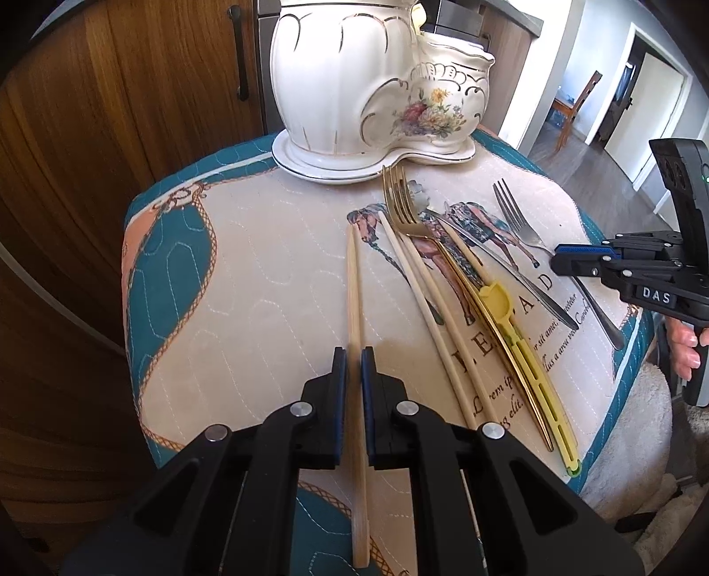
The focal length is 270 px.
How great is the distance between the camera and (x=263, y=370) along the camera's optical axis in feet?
0.41

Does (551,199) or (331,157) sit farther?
(551,199)

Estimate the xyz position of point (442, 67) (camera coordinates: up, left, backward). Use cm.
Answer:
(15.0, -6.2, -13.0)

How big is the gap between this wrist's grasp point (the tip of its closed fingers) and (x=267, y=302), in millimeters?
55

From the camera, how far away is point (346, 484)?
0.330 ft

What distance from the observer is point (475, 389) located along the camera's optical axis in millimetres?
128

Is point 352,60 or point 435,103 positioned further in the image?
point 435,103

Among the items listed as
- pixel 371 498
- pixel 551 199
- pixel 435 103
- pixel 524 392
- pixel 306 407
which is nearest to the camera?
pixel 306 407

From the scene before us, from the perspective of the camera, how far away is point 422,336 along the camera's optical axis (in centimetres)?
14.1

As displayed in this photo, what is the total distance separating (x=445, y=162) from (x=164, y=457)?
0.28m

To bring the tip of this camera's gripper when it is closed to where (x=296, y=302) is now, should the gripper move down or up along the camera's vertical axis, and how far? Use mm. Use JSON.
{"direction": "up", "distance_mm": 28}

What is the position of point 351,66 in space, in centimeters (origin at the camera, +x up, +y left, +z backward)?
(11.5, 0.0, -10.5)

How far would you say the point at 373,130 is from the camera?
14.8cm

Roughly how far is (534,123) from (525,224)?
43.15 inches

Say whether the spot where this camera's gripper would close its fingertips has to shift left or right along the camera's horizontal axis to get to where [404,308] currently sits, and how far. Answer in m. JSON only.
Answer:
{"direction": "right", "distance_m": 0.030}

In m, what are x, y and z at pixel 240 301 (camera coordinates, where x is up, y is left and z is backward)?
(-0.006, 0.061, -0.143)

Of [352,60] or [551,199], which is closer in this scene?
[352,60]

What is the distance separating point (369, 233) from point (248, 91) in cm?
31.5

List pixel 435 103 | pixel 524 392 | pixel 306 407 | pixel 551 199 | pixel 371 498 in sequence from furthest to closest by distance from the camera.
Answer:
1. pixel 551 199
2. pixel 435 103
3. pixel 524 392
4. pixel 371 498
5. pixel 306 407

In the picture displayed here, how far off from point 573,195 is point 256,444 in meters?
1.93

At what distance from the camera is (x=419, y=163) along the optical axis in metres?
0.22

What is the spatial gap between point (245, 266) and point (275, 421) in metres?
0.11

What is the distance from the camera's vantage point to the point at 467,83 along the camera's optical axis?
13.6cm

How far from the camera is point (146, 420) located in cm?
10.2

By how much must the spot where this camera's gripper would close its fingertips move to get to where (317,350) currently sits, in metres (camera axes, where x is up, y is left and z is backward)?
(0.005, 0.016, -0.003)

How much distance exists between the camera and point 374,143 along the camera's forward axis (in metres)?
0.16

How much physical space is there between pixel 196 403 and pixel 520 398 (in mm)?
172
